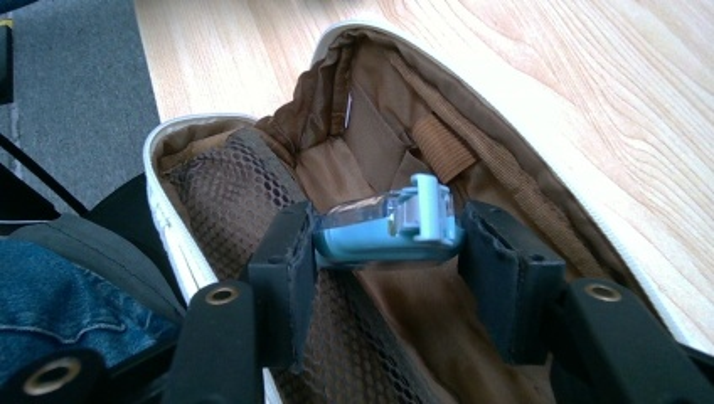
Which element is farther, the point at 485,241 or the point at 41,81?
the point at 41,81

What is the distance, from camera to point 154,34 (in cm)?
27.4

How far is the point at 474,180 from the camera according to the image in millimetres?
132

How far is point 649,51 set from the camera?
25.5 centimetres

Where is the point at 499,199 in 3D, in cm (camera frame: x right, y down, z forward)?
(4.9, -0.1, 12.6)

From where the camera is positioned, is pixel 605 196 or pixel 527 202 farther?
pixel 605 196

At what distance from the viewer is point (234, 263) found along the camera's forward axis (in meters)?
0.139

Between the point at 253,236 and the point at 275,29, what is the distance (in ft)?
0.632

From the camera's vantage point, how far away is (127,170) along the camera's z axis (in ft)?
3.103

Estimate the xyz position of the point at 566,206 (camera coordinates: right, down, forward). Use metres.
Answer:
(0.059, 0.001, 0.102)

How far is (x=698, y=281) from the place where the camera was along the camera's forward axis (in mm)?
197

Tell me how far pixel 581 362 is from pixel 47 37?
1.544 meters

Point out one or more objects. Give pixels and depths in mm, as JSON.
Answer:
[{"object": "open brown-lined pouch", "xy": [255, 192], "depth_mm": 151}]

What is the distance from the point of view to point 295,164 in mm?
215

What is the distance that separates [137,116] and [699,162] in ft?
3.766

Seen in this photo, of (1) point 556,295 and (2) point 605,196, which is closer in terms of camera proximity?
(1) point 556,295

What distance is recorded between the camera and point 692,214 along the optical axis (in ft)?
0.691

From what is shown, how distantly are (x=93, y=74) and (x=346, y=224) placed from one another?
4.241 ft
